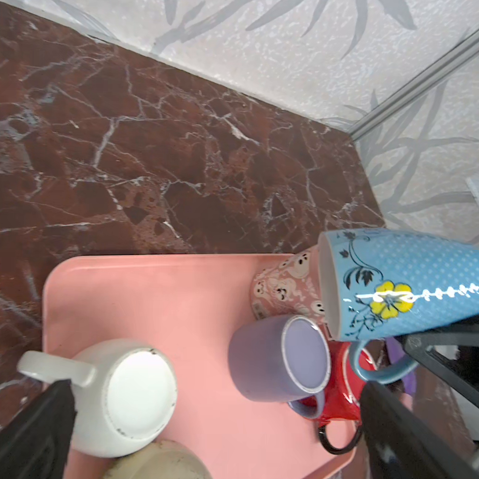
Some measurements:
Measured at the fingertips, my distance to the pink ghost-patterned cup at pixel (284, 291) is 29.7 cm.
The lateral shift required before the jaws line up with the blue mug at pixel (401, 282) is 12.6 cm right.
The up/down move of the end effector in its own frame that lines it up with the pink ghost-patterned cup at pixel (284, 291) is 15.5 cm down.
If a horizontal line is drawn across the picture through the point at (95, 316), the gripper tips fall below it.
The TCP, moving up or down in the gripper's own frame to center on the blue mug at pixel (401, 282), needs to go 4.4 cm down.
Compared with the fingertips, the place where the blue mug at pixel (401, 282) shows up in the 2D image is higher.
